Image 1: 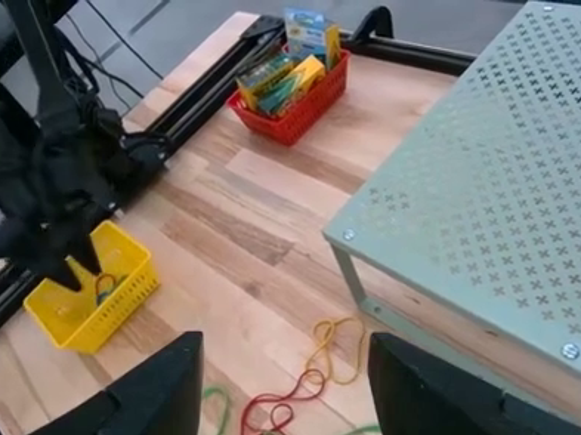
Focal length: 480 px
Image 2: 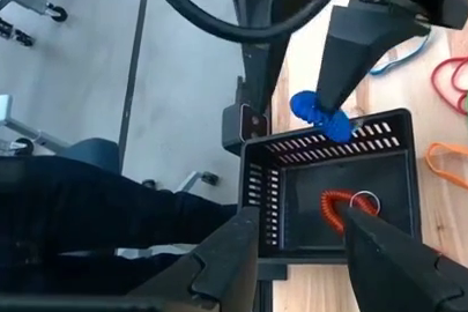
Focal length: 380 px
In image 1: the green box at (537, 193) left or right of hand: Right
